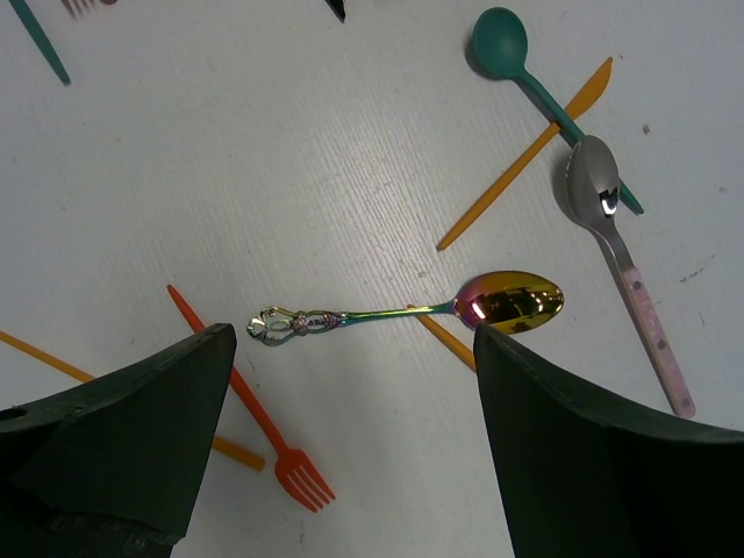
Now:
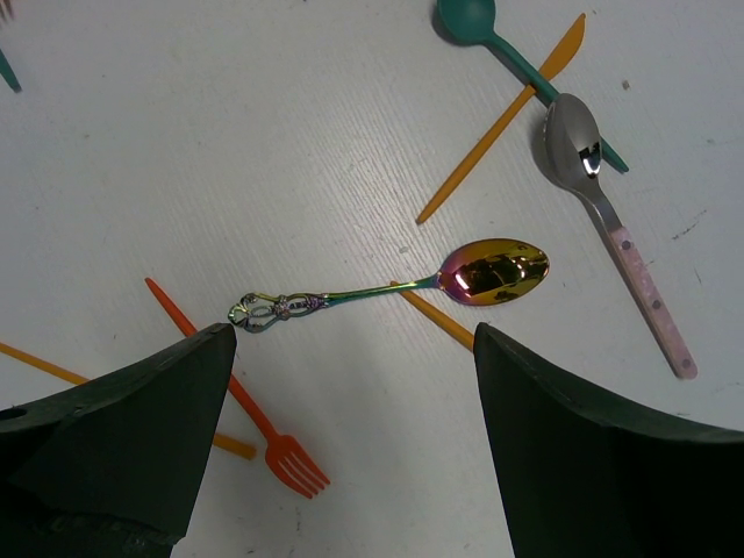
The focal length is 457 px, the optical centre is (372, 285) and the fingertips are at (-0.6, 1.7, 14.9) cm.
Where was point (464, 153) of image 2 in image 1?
[487, 184]
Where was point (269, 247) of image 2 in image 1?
[291, 262]
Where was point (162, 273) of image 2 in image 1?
[183, 281]
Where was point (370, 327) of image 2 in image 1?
[384, 347]
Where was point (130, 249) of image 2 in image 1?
[154, 255]
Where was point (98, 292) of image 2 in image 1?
[118, 295]
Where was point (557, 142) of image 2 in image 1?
[578, 181]
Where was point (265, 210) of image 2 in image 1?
[290, 226]
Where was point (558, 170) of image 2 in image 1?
[577, 208]
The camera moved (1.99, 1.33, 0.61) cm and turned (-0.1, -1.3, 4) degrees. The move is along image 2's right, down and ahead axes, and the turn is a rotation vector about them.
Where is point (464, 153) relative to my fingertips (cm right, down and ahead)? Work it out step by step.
Match in image 1: (487, 184)
Lens distortion: small
Corrected for the turn = (487, 184) rotated by (0.1, 1.3, -4) degrees = (491, 174)
Parallax in x = 491 - 464 = 27 px
Pixels from centre = 491 - 372 = 119 px
Depth = (focal length * move right - pixels from centre * move ahead) / parallax = (457 * 1.99 - 119 * 0.61) / 27 = (909.43 - 72.59) / 27 = 836.84 / 27 = 31.0 cm
Right of the camera = (x - centre x) * depth / focal length = (464 - 372) * 31.0 / 457 = 6.2 cm
Down from the camera = (y - centre y) * depth / focal length = (153 - 285) * 31.0 / 457 = -9.0 cm
From the fingertips = (right, down, depth) - fingertips = (6.2, -9.0, 31.0) - (-0.6, 1.7, 14.9) = (6.8, -10.7, 16.1) cm
Between the fingers? no
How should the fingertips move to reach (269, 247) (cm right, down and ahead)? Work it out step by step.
Match in image 1: (291, 262)
Lens distortion: small
Corrected for the turn = (291, 262) rotated by (0.1, 1.3, -4) degrees = (300, 267)
Parallax in x = 300 - 269 = 31 px
Pixels from centre = 300 - 372 = -72 px
Depth = (focal length * move right - pixels from centre * move ahead) / parallax = (457 * 1.99 - (-72) * 0.61) / 31 = (909.43 - (-43.92)) / 31 = 953.35 / 31 = 30.8 cm
Right of the camera = (x - centre x) * depth / focal length = (269 - 372) * 30.8 / 457 = -6.9 cm
Down from the camera = (y - centre y) * depth / focal length = (247 - 285) * 30.8 / 457 = -2.6 cm
From the fingertips = (right, down, depth) - fingertips = (-6.9, -2.6, 30.8) - (-0.6, 1.7, 14.9) = (-6.3, -4.3, 15.9) cm
Between the fingers? no
